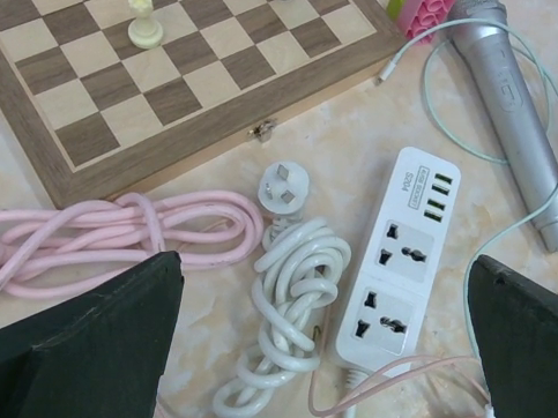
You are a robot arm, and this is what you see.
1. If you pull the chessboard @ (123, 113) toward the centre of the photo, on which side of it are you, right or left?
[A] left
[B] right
B
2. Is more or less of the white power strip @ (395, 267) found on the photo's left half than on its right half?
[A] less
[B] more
A
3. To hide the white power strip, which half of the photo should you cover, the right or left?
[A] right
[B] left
A
